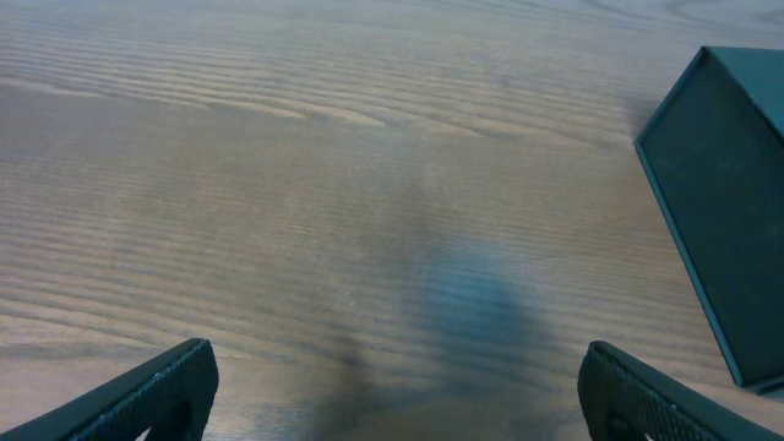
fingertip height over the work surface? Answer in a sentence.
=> The tips are 0.106 m up.
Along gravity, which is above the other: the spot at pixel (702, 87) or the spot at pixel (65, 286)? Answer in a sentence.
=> The spot at pixel (702, 87) is higher.
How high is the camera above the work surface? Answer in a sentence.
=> It's 0.203 m up.
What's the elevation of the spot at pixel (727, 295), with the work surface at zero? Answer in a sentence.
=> Its height is 0.019 m.
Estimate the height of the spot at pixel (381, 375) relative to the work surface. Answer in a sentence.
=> Its height is 0.000 m.
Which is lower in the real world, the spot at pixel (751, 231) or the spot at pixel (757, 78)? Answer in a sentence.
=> It's the spot at pixel (751, 231).
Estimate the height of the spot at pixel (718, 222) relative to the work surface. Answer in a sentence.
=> Its height is 0.035 m.
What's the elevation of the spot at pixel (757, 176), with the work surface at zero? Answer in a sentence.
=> Its height is 0.067 m.
